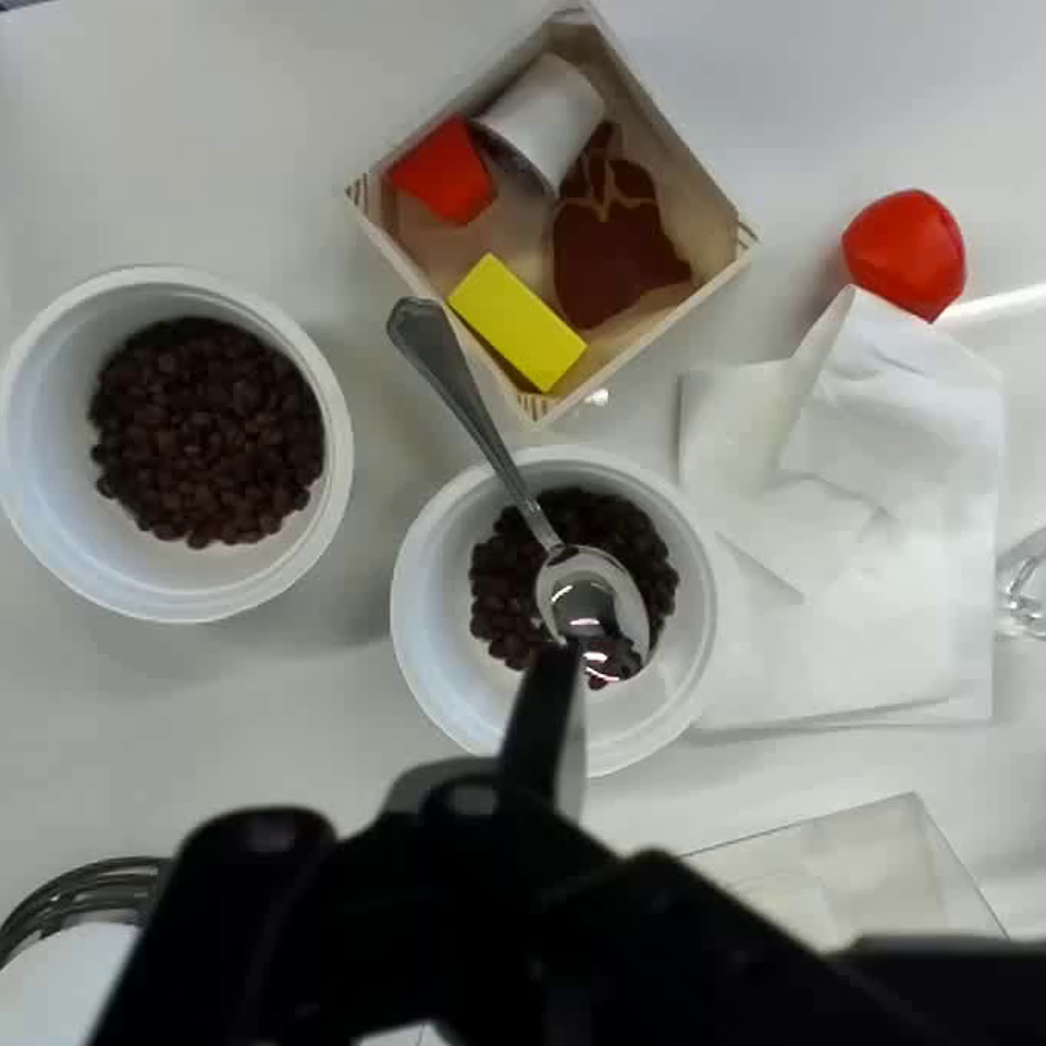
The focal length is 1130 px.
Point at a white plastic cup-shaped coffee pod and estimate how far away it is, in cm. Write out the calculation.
Location: (545, 118)
Opposite edges: (512, 159), (581, 72)
Size in pixels = sqrt((581 - 512)^2 + (159 - 72)^2) = 111 px
Actual size ≈ 5.0 cm
Depth = focal length * actual size / size in pixels = 1130 * 5.0 / 111 = 50.9 cm
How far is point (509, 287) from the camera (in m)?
0.51
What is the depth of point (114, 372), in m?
0.53
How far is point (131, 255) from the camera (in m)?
0.53
